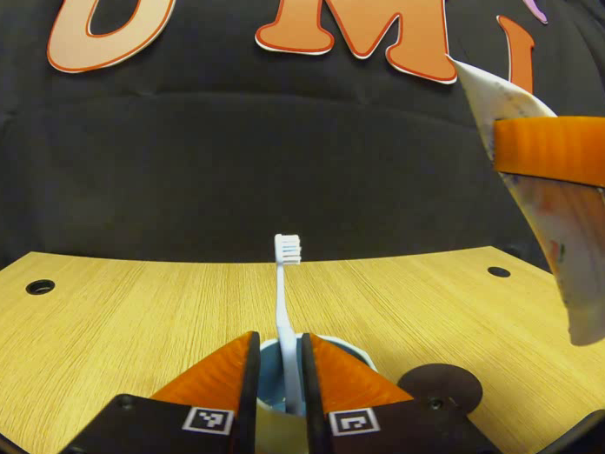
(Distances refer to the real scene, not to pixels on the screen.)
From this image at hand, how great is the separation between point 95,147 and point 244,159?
27.0 cm

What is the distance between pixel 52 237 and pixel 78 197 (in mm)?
138

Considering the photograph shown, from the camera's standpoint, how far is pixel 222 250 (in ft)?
1.620

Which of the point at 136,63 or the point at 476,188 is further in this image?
the point at 476,188

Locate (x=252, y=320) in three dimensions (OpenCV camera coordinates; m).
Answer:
(-0.064, 0.141, 0.345)

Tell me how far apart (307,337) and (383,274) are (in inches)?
15.54

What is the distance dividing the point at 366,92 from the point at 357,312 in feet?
1.318

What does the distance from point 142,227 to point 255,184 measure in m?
0.225

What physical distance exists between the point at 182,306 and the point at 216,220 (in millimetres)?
182

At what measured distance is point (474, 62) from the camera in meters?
0.418

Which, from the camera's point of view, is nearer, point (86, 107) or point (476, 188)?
point (86, 107)

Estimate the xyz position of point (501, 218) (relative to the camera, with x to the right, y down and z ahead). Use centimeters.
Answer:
(55.6, -1.8, 63.2)

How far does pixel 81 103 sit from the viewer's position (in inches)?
12.47

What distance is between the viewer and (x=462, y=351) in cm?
27.6

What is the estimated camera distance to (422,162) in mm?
498

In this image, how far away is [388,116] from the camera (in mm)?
445

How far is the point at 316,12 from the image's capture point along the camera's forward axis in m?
0.331

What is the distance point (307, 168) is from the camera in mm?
458

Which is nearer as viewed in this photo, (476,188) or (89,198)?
(89,198)

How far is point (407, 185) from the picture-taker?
1.694 ft

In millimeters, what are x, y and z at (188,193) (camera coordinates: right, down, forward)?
(-191, -63, 434)
